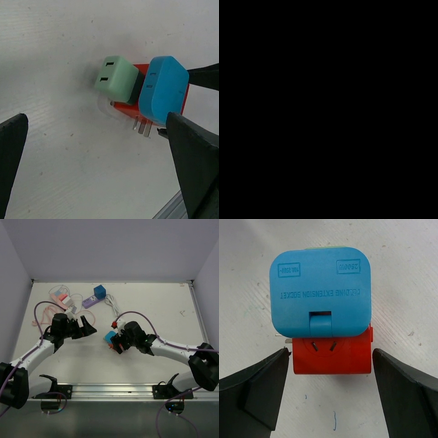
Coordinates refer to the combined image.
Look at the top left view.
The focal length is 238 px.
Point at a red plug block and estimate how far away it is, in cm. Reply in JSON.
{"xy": [124, 108], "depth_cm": 27.5}
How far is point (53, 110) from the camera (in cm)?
25.1
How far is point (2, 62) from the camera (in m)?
0.215
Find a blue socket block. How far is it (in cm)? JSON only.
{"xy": [162, 90], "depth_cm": 22.4}
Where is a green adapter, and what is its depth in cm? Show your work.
Location: (115, 78)
Edges: (111, 101), (128, 61)
Size in pixels = sqrt((128 - 111)^2 + (101 - 61)^2) = 43 px
Real size: about 4.7 cm
Depth = focal length * real size / size in pixels = 238 * 4.7 / 43 = 26.0 cm
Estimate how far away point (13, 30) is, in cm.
22.1
